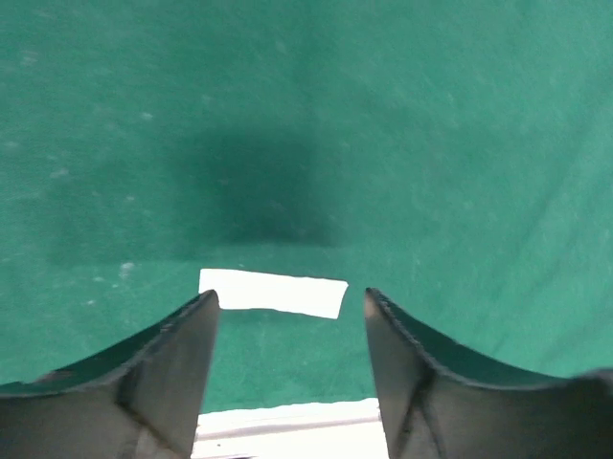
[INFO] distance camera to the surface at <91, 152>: 0.132m
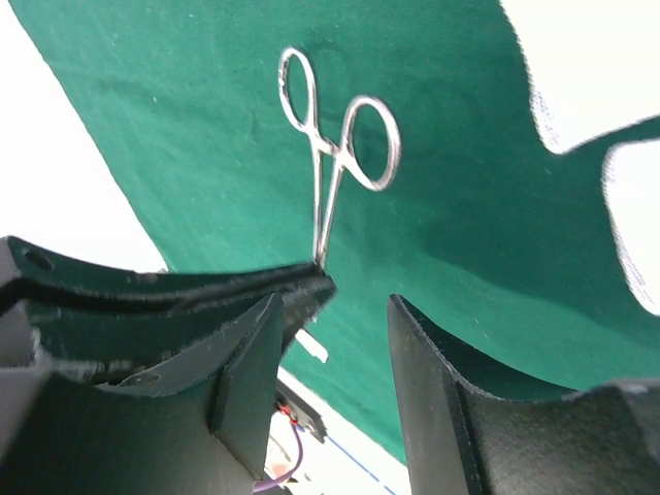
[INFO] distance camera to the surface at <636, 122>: 0.087m
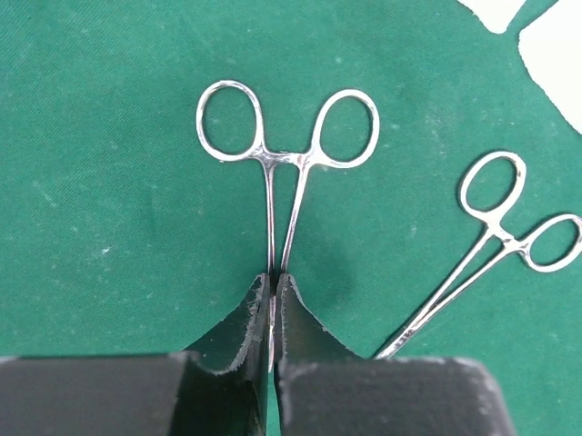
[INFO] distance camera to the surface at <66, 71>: 0.118m
